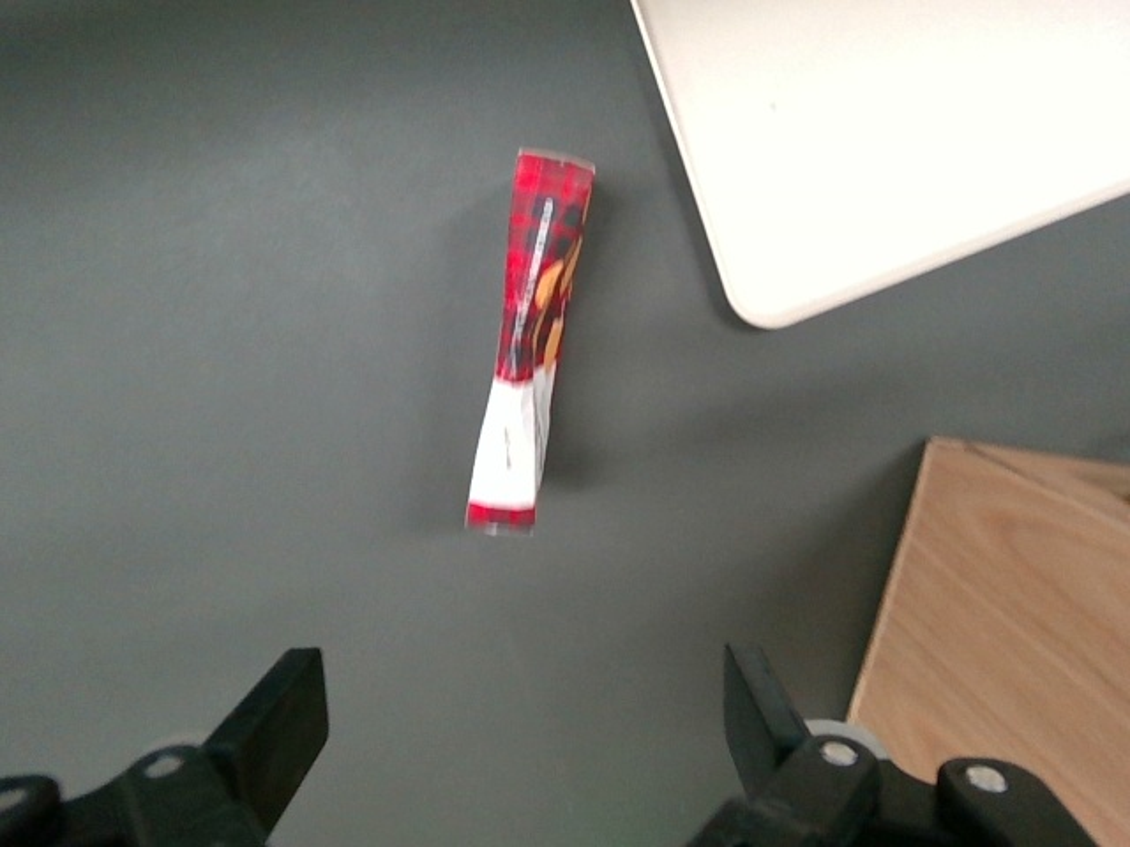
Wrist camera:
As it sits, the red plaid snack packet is 112 millimetres tall.
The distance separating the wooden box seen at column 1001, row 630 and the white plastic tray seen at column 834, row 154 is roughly 316 millimetres.
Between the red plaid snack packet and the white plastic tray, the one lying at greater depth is the white plastic tray.
